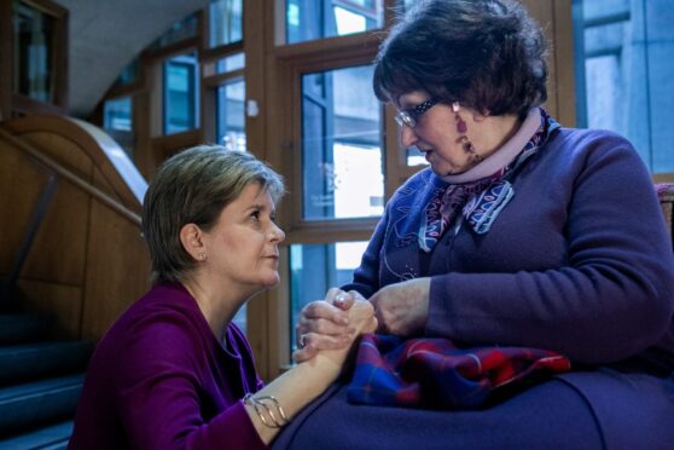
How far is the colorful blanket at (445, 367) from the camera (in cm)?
102.7
